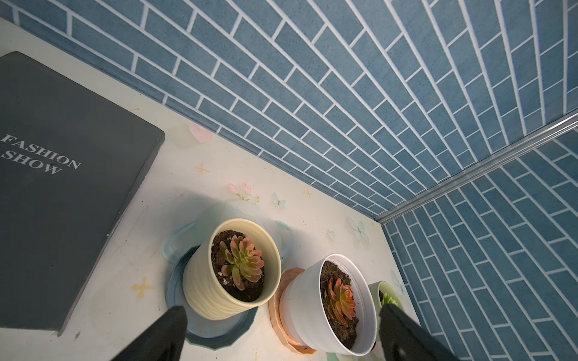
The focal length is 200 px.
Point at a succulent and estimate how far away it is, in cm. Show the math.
Position in the image: (243, 257)
Edge pixels: (229, 263), (263, 261)
Span in the image = sqrt((263 - 229)^2 + (263 - 261)^2) = 34 px
Physical span: about 4.3 cm
Depth = focal length * physical span / span in the image = 200 * 4.3 / 34 = 25.3 cm
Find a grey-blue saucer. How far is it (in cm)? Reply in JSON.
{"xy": [213, 335], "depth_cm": 27.5}
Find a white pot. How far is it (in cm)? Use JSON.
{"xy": [209, 300], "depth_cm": 23.0}
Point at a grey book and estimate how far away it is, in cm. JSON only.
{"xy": [79, 149], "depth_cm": 25.6}
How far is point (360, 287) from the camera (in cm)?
33.7
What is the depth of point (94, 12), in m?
0.340
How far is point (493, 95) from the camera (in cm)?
49.1
